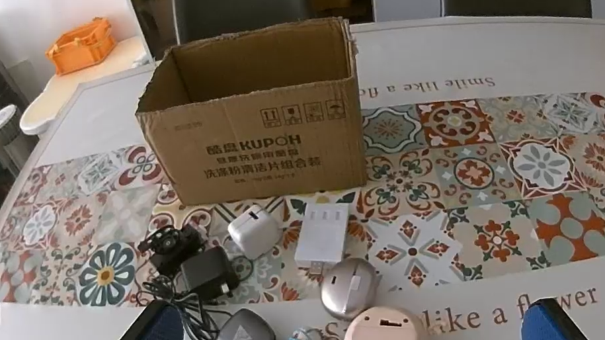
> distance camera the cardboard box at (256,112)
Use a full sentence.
The cardboard box at (256,112) appears at a camera distance of 384 mm.
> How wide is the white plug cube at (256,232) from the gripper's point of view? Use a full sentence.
The real-world width of the white plug cube at (256,232) is close to 46 mm.
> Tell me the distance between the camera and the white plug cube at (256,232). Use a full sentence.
The distance from the camera to the white plug cube at (256,232) is 405 mm.
